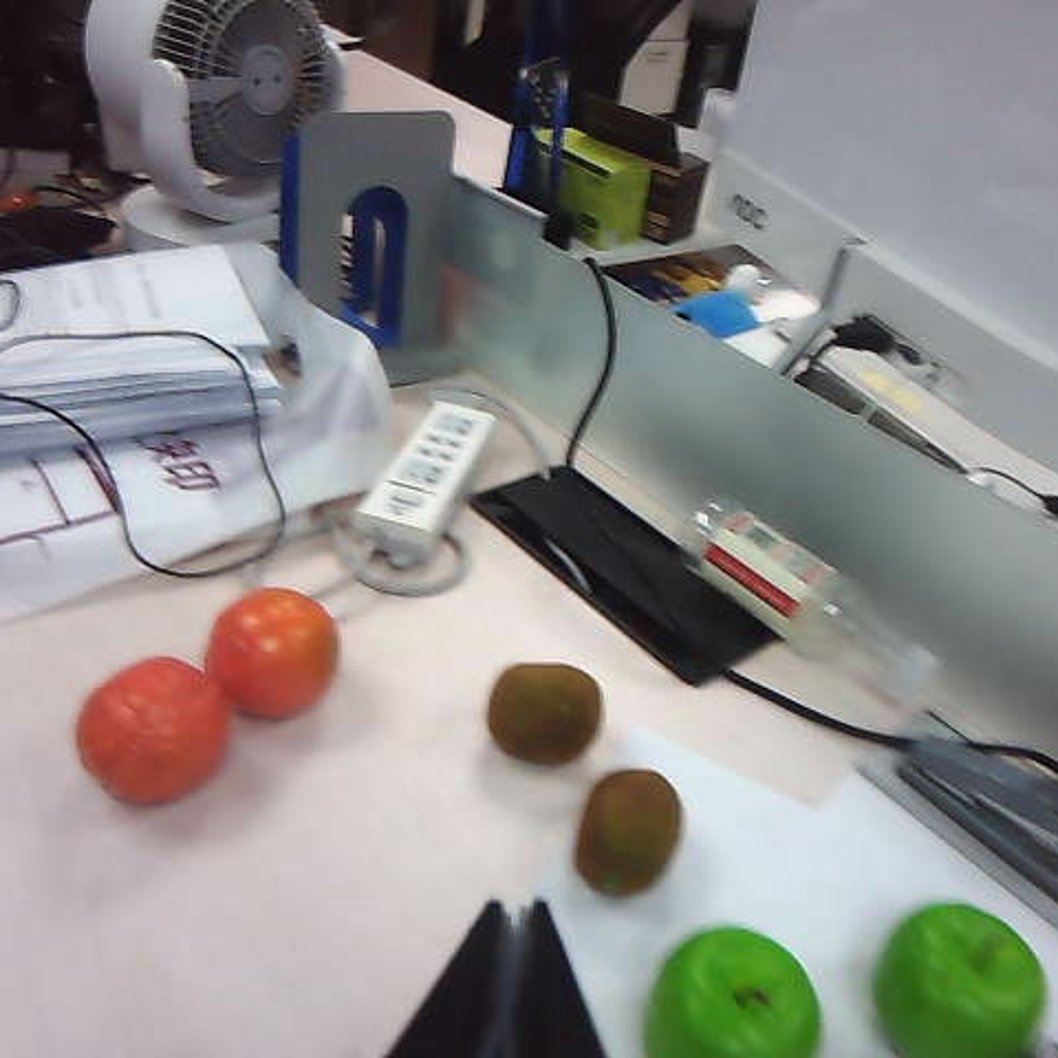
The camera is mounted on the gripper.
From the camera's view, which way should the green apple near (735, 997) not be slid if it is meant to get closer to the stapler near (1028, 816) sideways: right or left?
left
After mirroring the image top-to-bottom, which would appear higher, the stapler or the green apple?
the green apple
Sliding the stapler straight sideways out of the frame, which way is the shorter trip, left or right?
right
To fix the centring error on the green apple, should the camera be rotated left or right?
right
